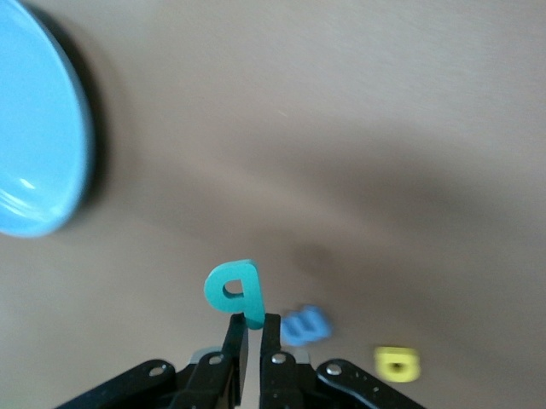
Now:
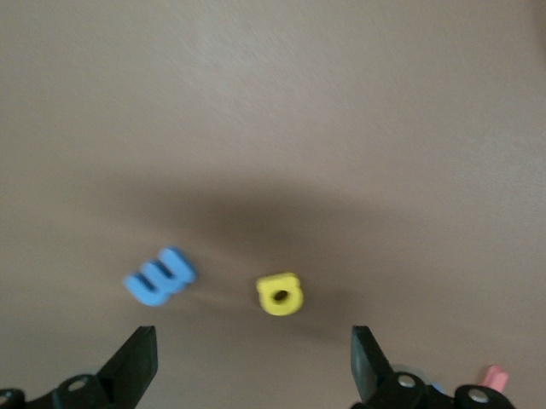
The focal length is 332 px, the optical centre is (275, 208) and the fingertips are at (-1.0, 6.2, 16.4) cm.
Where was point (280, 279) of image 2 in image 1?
[400, 354]
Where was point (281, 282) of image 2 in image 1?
[400, 356]
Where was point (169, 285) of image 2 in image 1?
[309, 335]
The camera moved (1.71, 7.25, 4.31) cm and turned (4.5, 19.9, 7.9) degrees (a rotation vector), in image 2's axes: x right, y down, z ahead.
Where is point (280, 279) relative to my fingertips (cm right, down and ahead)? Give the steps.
Same point in image 1: (400, 354)
Lens distortion: small
With the camera's turn undone = (400, 354) rotated by (-4.5, -19.9, -7.9) degrees = (301, 364)
Parallax in y = 364 − 279 = 85 px
Pixels from centre = 364 − 208 = 156 px
Depth = (focal length × move down − pixels from centre × move ahead) / parallax = (332 × 7.25 − 156 × 4.31) / 85 = (2407 − 672.36) / 85 = 1734.64 / 85 = 20.4 cm
Right of the camera = (x − centre x) × depth / focal length = (280 − 275) × 20.4 / 332 = 0.3 cm
Down from the camera = (y − centre y) × depth / focal length = (279 − 208) × 20.4 / 332 = 4.4 cm
Offset = (right, down, depth) − fingertips = (0.3, 4.4, 20.4) − (-1.0, 6.2, 16.4) = (1.3, -1.8, 4.0) cm
Is that point where the fingertips would close? no
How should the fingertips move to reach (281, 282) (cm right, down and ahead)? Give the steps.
Same point in image 1: (400, 356)
Lens distortion: small
With the camera's turn undone = (400, 356) rotated by (-4.5, -19.9, -7.9) degrees = (301, 365)
Parallax in y = 365 − 282 = 83 px
Pixels from centre = 365 − 208 = 157 px
Depth = (focal length × move down − pixels from centre × move ahead) / parallax = (332 × 7.25 − 157 × 4.31) / 83 = (2407 − 676.67) / 83 = 1730.33 / 83 = 20.8 cm
Right of the camera = (x − centre x) × depth / focal length = (281 − 275) × 20.8 / 332 = 0.4 cm
Down from the camera = (y − centre y) × depth / focal length = (282 − 208) × 20.8 / 332 = 4.6 cm
Offset = (right, down, depth) − fingertips = (0.4, 4.6, 20.8) − (-1.0, 6.2, 16.4) = (1.4, -1.6, 4.4) cm
Is that point where the fingertips would close? no
